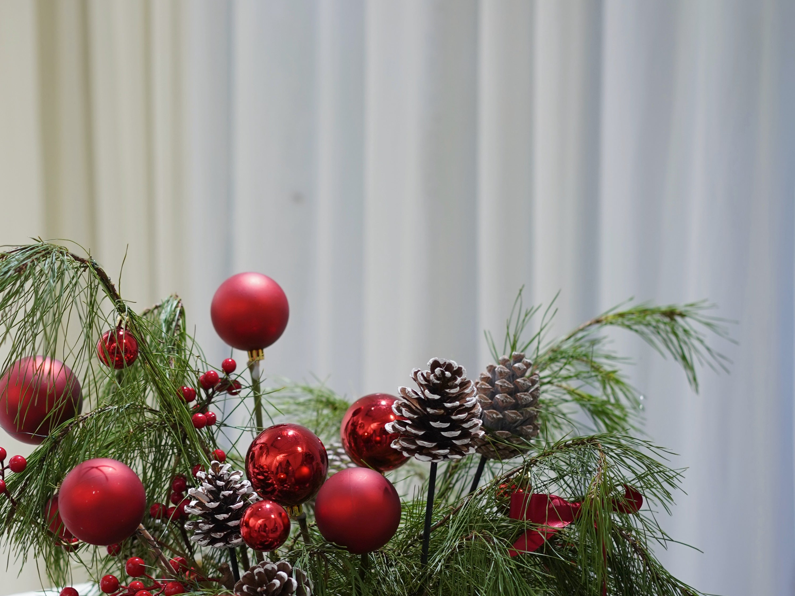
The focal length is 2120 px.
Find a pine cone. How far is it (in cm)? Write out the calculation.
Location: (509, 405)
Endpoints: (504, 457), (514, 353)
Span in the image = sqrt((514 - 504)**2 + (457 - 353)**2) = 104 px
Real span ~ 7.4 cm
Distance from the camera = focal length * real span / span in the image = 2120 * 7.4 / 104 = 150.8 cm
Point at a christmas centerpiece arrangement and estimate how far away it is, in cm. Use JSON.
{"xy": [321, 566], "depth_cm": 145.4}
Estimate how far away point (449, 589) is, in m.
1.44
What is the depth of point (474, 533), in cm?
145.5
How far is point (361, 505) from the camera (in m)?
1.40
